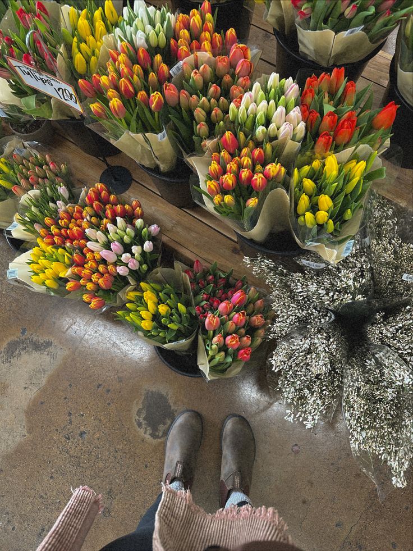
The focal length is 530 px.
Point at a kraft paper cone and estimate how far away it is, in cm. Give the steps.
Pixel: (352, 223)
Opposite edges: (322, 257), (365, 145)
Apparent span = √((365 − 322)² + (257 − 145)²) = 120 px
Physical span ≈ 29.7 cm
Depth = focal length × physical span / apparent span = 530 × 29.7 / 120 = 131.2 cm
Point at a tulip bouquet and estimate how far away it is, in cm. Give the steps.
Pixel: (131, 105)
Opposite edges: (114, 50), (150, 167)
Apparent span = √((150 − 114)² + (167 − 50)²) = 122 px
Physical span ≈ 32.9 cm
Depth = focal length × physical span / apparent span = 530 × 32.9 / 122 = 142.9 cm
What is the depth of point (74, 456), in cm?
202.7
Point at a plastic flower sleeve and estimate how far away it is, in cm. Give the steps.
Pixel: (312, 223)
Opposite edges: (308, 249), (368, 146)
Apparent span = √((368 − 308)² + (249 − 146)²) = 119 px
Physical span ≈ 29.6 cm
Depth = focal length × physical span / apparent span = 530 × 29.6 / 119 = 131.8 cm
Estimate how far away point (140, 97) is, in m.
1.381
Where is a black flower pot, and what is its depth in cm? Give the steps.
Pixel: (310, 67)
Opposite edges: (276, 55), (365, 68)
Apparent span = √((365 − 276)² + (68 − 55)²) = 90 px
Physical span ≈ 26.1 cm
Depth = focal length × physical span / apparent span = 530 × 26.1 / 90 = 153.7 cm
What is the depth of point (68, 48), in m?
1.570
